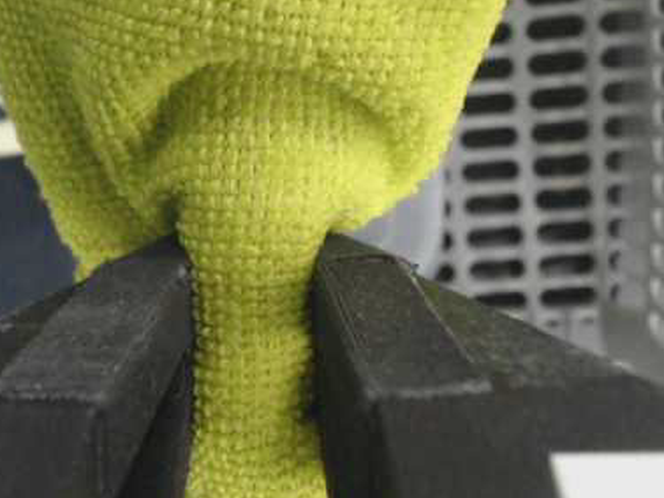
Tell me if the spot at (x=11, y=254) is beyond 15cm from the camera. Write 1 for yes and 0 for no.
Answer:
1
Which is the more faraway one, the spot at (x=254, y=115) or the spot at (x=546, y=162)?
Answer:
The spot at (x=546, y=162)
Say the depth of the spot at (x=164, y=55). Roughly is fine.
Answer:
About 13cm
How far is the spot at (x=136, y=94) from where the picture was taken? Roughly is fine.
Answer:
About 14cm
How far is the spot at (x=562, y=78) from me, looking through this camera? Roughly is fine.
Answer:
About 46cm
